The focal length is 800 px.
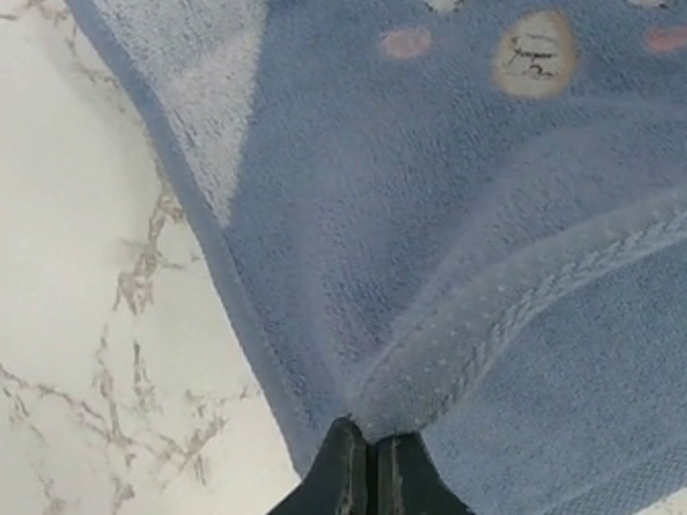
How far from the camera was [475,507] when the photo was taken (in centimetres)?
25.3

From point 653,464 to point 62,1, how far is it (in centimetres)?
23.8

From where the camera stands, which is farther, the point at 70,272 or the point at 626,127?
the point at 70,272

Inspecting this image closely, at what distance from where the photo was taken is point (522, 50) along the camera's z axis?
23.4 centimetres

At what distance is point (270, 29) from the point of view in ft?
0.826

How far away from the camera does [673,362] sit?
237 millimetres

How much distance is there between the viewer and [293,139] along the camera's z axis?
9.82 inches

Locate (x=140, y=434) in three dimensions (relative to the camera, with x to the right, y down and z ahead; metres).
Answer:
(-0.070, 0.061, 0.275)

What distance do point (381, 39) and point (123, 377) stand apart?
0.456ft

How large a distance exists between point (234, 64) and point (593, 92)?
0.355 feet

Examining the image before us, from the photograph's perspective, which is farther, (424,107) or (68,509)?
(68,509)

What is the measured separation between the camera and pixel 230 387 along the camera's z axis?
0.879ft

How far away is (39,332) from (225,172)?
0.289 feet

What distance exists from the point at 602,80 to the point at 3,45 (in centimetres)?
18.9

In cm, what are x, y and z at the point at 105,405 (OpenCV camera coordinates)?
(-8.2, 5.1, 27.6)

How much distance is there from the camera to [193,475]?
0.896 ft

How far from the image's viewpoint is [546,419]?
0.810ft

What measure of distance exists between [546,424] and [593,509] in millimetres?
32

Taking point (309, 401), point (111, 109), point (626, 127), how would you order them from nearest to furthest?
point (626, 127) < point (309, 401) < point (111, 109)

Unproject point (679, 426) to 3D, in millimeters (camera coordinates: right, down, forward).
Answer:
(105, 52, 240)

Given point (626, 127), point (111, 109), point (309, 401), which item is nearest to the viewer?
point (626, 127)

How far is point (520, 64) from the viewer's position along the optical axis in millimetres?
234

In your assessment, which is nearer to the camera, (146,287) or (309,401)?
(309,401)
